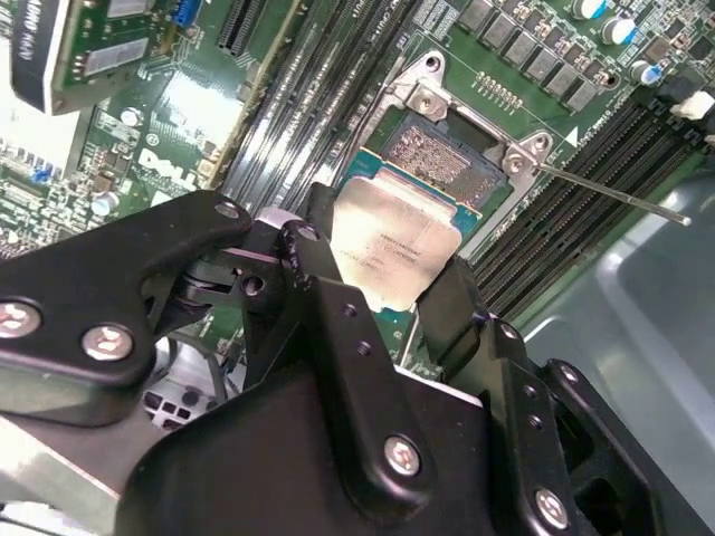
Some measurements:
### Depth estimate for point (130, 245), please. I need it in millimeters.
78 mm

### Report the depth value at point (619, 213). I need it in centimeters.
20 cm

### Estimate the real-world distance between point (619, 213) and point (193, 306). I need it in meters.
0.19 m

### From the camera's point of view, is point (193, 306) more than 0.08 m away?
Yes

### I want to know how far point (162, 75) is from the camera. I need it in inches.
7 in

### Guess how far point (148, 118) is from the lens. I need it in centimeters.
19 cm

